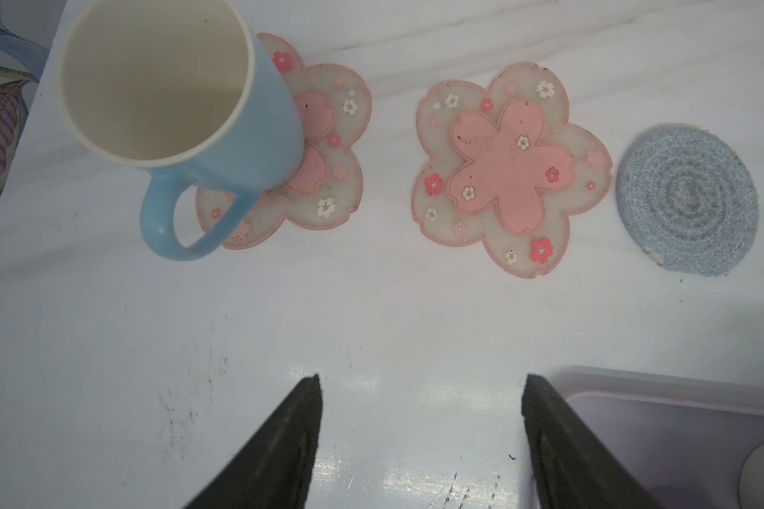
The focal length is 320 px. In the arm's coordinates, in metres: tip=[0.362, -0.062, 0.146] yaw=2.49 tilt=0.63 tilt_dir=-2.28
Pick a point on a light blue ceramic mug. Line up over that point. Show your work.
Light blue ceramic mug: at (176, 95)
Spot straight below the gripper: (416, 322)
Error right in the image ≈ -0.141 m
Error up in the image ≈ 0.129 m
Image right, in the arm's axes = (cos(yaw), sin(yaw)) = (cos(2.49), sin(2.49)) = (-0.795, 0.606)
Image up, in the arm's axes = (-sin(yaw), cos(yaw)) = (-0.606, -0.795)
Move = error right × image right + error up × image up = -0.141 × (-0.795, 0.606) + 0.129 × (-0.606, -0.795) = (0.034, -0.188) m
New position = tip + move = (0.362, -0.062) + (0.034, -0.188) = (0.396, -0.250) m
Length of the move = √(0.034² + (-0.188)²) = 0.191 m
Lined up to begin with (within 0.02 m)? 0.191 ≥ 0.02, so no
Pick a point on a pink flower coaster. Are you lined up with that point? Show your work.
Pink flower coaster: at (516, 171)
Spot straight below the gripper: (416, 322)
Error right in the image ≈ 0.075 m
Error up in the image ≈ 0.104 m
Image right, in the arm's axes = (cos(yaw), sin(yaw)) = (cos(2.49), sin(2.49)) = (-0.795, 0.606)
Image up, in the arm's axes = (-sin(yaw), cos(yaw)) = (-0.606, -0.795)
Move = error right × image right + error up × image up = 0.075 × (-0.795, 0.606) + 0.104 × (-0.606, -0.795) = (-0.123, -0.037) m
New position = tip + move = (0.362, -0.062) + (-0.123, -0.037) = (0.239, -0.099) m
Length of the move = √((-0.123)² + (-0.037)²) = 0.128 m
Lined up (within 0.02 m)? 0.128 ≥ 0.02, so no
